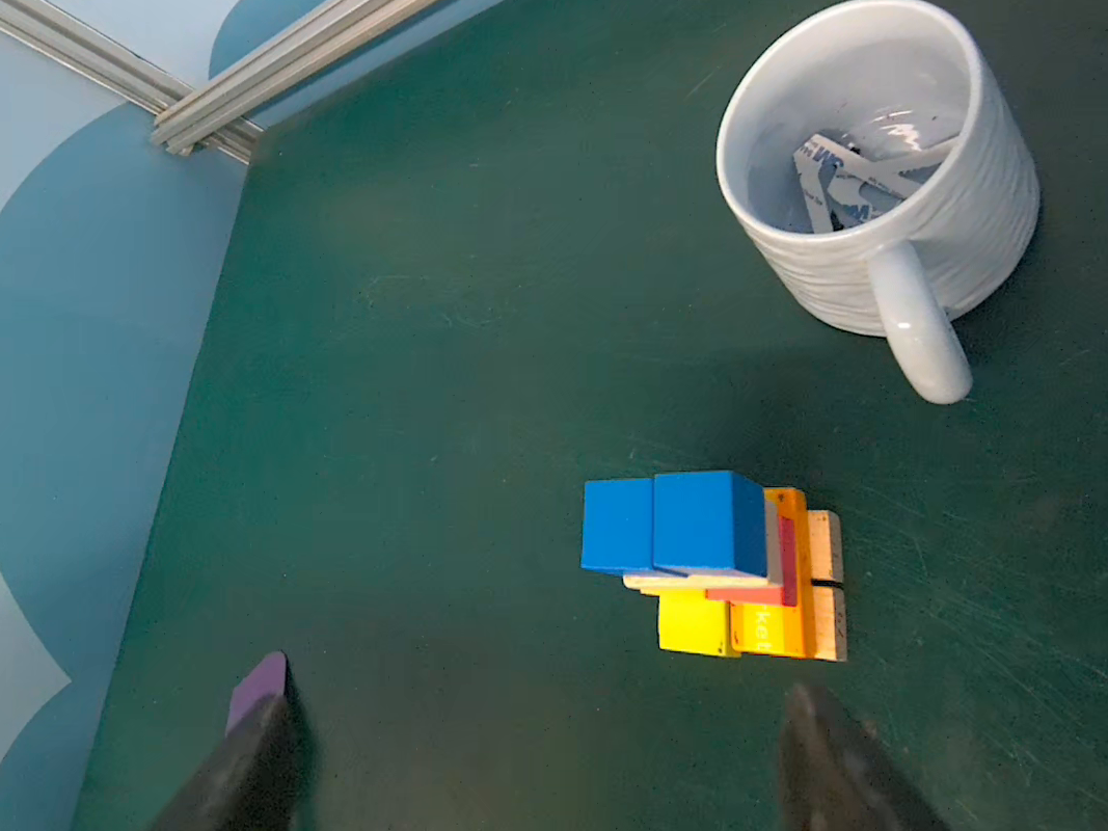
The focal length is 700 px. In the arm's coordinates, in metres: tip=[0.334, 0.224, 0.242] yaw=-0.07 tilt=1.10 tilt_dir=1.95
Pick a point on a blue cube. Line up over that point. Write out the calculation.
Blue cube: at (708, 515)
Going straight down, the gripper lands at: (921, 711)
Offset right in the image ≈ -0.031 m
Offset up in the image ≈ 0.055 m
Image right, in the arm's axes = (cos(yaw), sin(yaw)) = (cos(-0.07), sin(-0.07)) = (0.998, -0.070)
Image up, in the arm's axes = (-sin(yaw), cos(yaw)) = (0.070, 0.998)
Move = offset right · image right + offset up · image up = -0.031 · (0.998, -0.070) + 0.055 · (0.070, 0.998) = (-0.027, 0.057) m
Target = tip + move = (0.334, 0.224) + (-0.027, 0.057) = (0.307, 0.281) m
Distance to move = √((-0.027)² + 0.057²) = 0.063 m
Lined up already (within 0.02 m)? 0.063 ≥ 0.02, so no
